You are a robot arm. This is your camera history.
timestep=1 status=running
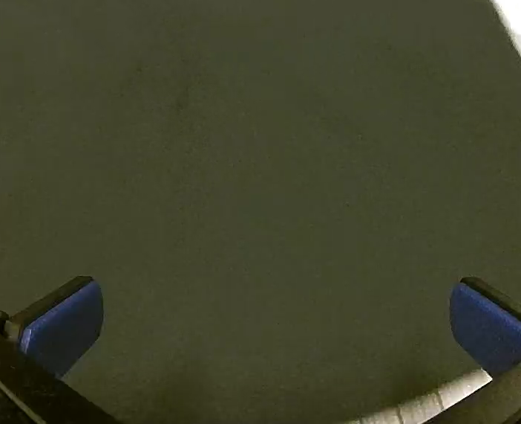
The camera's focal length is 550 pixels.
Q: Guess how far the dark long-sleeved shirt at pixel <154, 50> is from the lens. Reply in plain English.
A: Depth: 343 millimeters.
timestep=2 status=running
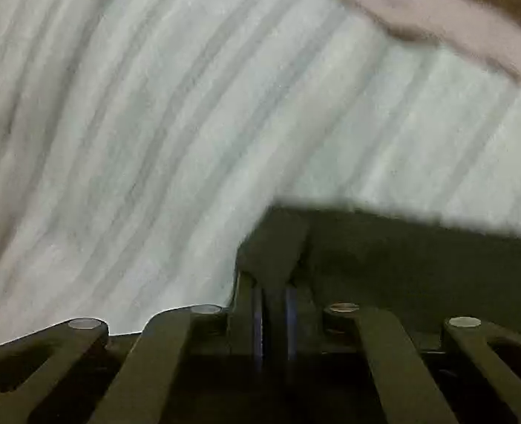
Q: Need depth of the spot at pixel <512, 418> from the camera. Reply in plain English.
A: 61 millimeters from the camera.
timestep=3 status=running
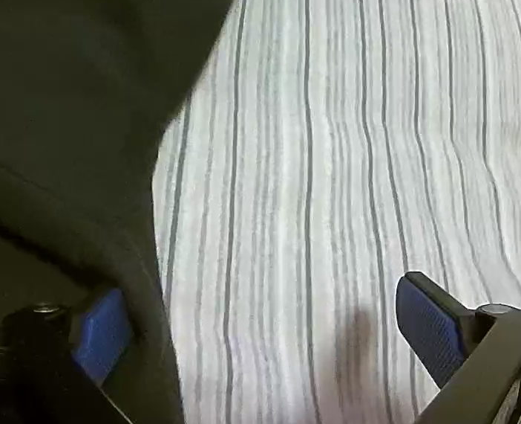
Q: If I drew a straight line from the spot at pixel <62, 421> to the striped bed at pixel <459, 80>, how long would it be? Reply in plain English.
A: Roughly 249 millimeters in a straight line.
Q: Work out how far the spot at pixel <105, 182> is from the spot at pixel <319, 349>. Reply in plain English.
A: About 91 millimeters apart.
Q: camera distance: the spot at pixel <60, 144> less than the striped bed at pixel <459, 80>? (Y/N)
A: Y.
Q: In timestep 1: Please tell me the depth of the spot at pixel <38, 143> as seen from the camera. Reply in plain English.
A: I'd estimate 332 millimeters.
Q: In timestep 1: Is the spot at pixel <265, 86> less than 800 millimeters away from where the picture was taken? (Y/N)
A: Y.
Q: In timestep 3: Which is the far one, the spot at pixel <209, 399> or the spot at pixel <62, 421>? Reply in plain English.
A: The farther one is the spot at pixel <209, 399>.
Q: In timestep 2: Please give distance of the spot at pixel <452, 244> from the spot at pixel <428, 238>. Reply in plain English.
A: approx 6 millimeters
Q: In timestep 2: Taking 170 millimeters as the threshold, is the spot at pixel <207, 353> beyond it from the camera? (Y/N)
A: N.
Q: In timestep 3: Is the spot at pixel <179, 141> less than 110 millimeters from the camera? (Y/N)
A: N.
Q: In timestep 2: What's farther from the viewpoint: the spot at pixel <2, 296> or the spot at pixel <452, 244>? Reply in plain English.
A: The spot at pixel <2, 296>, by depth.
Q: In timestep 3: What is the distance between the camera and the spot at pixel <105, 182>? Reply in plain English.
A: It's about 174 millimeters away.
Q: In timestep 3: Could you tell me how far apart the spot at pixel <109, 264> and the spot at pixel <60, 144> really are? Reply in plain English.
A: Close to 45 millimeters.
